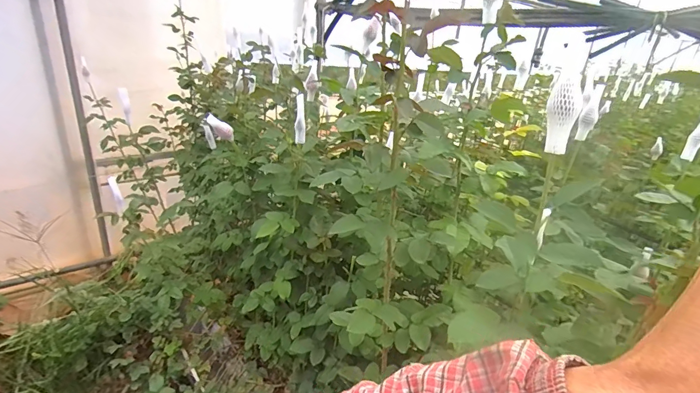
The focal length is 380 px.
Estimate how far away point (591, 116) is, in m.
0.67
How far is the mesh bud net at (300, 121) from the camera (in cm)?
72.6
